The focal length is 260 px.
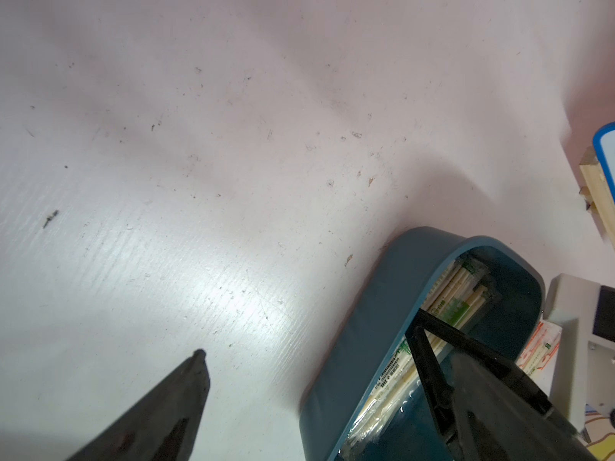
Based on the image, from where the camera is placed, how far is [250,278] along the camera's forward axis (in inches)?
7.46

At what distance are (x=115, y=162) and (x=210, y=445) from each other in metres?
0.218

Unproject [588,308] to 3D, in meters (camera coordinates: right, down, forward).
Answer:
(0.190, 0.049, 0.160)

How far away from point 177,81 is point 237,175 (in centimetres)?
5.5

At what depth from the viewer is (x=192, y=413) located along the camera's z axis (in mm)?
94

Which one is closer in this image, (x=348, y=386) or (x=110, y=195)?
(x=110, y=195)

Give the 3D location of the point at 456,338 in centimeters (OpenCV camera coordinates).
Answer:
(11.7, 7.9, 19.5)

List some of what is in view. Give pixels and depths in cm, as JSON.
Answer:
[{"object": "box", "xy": [363, 339], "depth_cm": 19.4}]

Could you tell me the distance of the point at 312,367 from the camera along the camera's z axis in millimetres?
235

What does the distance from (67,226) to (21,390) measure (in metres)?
0.100

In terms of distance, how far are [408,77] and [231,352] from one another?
23.4 centimetres

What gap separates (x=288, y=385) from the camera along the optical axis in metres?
0.232

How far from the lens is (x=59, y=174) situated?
140 millimetres

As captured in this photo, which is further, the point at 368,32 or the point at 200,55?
the point at 368,32

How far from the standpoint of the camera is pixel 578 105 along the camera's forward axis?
0.249 m

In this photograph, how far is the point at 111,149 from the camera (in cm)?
14.3

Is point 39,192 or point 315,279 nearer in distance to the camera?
point 39,192

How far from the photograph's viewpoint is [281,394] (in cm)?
23.2
